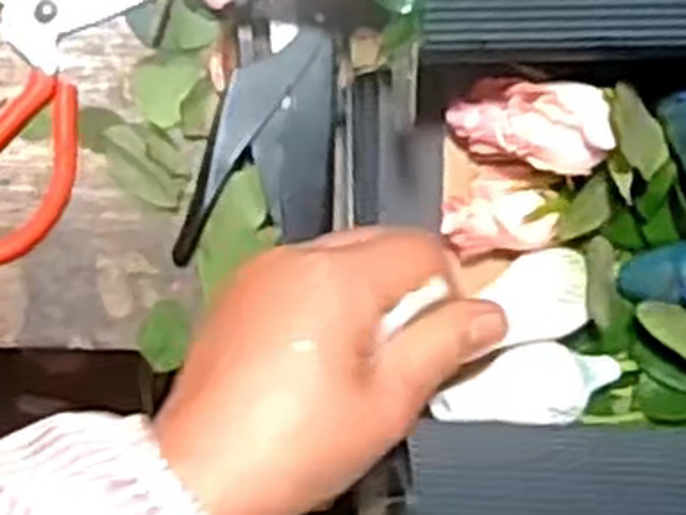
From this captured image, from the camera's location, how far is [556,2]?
395mm

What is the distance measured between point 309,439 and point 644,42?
170 mm

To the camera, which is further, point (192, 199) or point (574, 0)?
point (192, 199)

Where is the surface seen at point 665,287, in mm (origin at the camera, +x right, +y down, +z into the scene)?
(123, 10, 480)

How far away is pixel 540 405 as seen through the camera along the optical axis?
18.19 inches

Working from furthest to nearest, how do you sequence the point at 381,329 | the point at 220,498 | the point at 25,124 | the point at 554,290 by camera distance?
1. the point at 25,124
2. the point at 554,290
3. the point at 381,329
4. the point at 220,498

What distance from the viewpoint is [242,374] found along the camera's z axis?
39.1cm

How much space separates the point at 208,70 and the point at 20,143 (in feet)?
0.314

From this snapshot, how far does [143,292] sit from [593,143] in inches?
9.18

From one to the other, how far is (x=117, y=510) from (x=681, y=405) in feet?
0.759

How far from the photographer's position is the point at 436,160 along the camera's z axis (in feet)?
1.581

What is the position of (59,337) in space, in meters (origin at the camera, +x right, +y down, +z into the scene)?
(-0.134, 0.038, 0.561)

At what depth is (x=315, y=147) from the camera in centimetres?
55.0

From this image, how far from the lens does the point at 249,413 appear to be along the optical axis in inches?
15.07

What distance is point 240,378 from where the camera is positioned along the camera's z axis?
39.0cm

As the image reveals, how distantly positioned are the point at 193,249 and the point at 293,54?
0.336 feet

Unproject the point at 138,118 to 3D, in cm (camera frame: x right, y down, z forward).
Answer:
(-9.7, -6.6, 56.2)

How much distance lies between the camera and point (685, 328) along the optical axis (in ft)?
1.536

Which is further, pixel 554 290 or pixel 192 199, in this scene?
pixel 192 199

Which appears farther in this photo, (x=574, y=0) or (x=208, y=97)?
(x=208, y=97)

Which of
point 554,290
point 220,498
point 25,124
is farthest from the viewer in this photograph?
point 25,124

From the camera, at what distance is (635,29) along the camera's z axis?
15.79 inches

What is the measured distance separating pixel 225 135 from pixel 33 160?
94 mm
